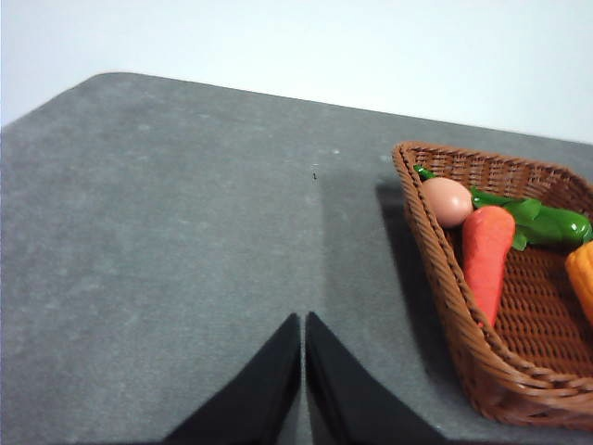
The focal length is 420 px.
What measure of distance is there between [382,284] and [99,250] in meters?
0.216

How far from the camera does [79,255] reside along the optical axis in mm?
307

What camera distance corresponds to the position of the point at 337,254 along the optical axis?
35.6cm

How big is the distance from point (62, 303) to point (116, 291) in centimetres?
3.1

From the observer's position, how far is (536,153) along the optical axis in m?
0.659

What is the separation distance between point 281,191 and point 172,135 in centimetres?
16.9

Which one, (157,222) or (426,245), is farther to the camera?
(157,222)

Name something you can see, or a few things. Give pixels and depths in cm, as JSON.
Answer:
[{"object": "egg", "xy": [447, 201], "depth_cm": 37.5}, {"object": "basket", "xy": [435, 231], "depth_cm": 28.8}]

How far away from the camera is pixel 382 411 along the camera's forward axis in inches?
2.89

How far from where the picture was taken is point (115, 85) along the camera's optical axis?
62.6 centimetres

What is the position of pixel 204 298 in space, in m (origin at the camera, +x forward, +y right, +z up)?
(0.289, -0.068, -0.052)

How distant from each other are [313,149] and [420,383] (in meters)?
0.346

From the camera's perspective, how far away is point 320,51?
2.179 ft

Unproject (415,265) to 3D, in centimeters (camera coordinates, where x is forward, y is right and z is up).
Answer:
(35.9, 9.6, -3.6)

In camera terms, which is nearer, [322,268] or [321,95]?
[322,268]

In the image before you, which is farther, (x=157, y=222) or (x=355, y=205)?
(x=355, y=205)

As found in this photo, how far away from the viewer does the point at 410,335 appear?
29.1 centimetres

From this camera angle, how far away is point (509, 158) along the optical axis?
434 mm
